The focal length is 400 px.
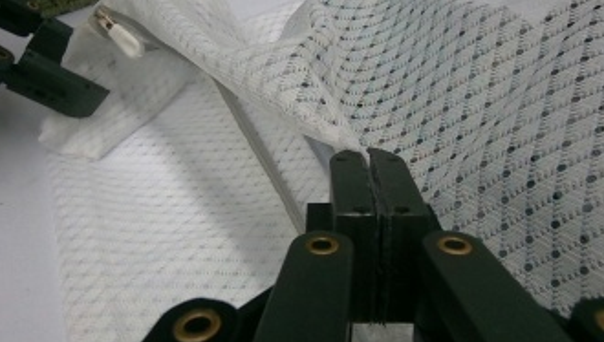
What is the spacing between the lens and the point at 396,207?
0.267ft

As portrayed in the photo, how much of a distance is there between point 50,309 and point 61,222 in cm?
4.2

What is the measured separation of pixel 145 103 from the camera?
23.1 centimetres

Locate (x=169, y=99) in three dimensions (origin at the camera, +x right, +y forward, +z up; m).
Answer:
(-0.077, 0.238, 0.042)

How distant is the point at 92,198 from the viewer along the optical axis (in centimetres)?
20.6

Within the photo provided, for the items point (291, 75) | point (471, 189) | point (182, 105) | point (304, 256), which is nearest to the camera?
point (304, 256)

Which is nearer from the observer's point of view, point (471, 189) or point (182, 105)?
point (471, 189)

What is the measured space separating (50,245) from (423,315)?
0.183m

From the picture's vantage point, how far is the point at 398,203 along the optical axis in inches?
3.25

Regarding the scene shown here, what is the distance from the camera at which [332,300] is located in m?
0.058

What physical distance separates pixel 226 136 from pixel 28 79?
0.096 m

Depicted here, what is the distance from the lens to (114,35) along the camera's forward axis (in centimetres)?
20.2

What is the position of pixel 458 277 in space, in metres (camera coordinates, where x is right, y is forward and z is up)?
(0.025, 0.061, -0.017)

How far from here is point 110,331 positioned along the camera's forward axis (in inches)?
6.71

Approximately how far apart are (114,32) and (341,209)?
0.171 m

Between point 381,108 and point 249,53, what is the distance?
66 millimetres

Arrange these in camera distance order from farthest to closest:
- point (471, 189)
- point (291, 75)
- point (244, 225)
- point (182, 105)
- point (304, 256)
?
point (182, 105) > point (244, 225) > point (471, 189) > point (291, 75) > point (304, 256)

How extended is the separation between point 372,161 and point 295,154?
110 millimetres

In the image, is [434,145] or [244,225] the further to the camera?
[244,225]

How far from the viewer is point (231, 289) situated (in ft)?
0.579

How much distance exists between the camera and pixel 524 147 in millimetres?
136

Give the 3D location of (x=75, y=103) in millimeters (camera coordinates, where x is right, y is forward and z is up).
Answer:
(-115, 208, 35)

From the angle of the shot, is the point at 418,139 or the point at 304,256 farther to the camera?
the point at 418,139
